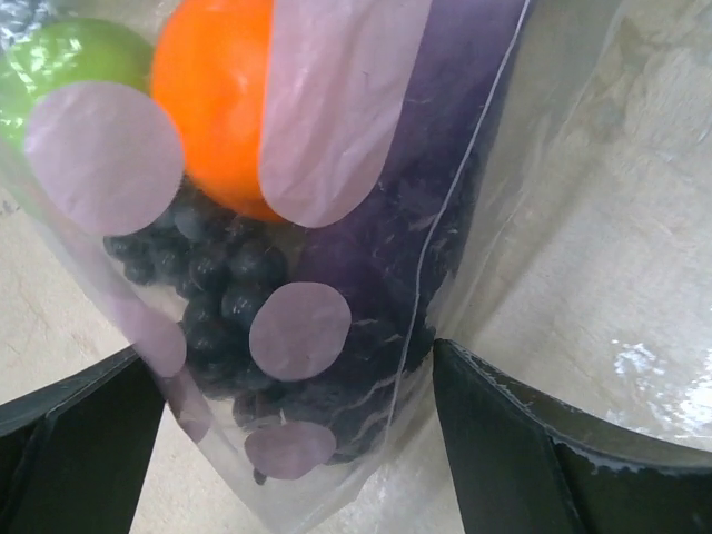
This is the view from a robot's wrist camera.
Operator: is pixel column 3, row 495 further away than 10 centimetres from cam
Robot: No
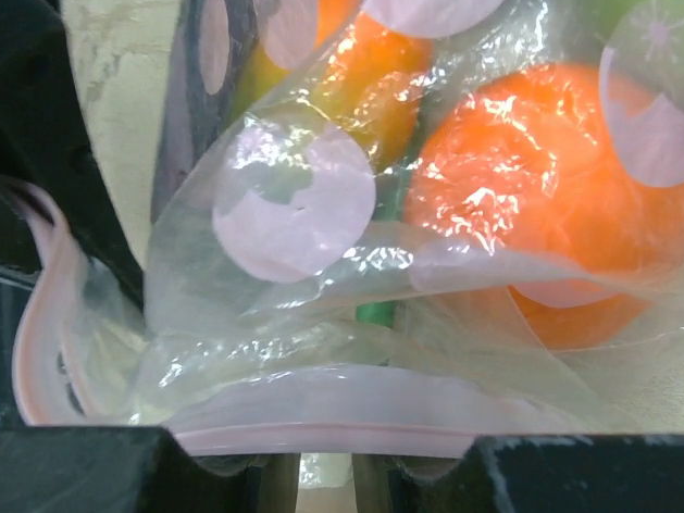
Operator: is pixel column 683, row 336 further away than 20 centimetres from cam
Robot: No
